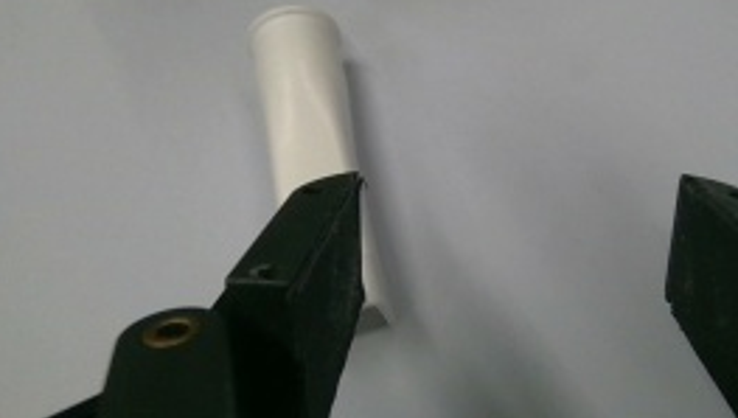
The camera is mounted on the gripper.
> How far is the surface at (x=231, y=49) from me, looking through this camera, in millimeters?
202 millimeters
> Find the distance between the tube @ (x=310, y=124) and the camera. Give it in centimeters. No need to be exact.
15 centimeters
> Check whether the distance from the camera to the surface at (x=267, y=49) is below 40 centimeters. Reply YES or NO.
YES
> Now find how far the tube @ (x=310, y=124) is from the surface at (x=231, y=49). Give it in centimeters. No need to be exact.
6 centimeters
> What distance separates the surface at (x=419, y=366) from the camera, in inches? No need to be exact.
6 inches
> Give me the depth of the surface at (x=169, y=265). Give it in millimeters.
170 millimeters
